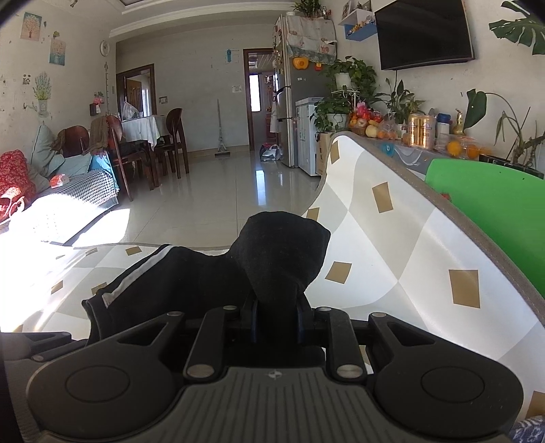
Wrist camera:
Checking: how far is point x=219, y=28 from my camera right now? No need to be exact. 3.4 m.
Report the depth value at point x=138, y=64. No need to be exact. 3.4 m.
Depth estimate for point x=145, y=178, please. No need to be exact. 2.5 m.
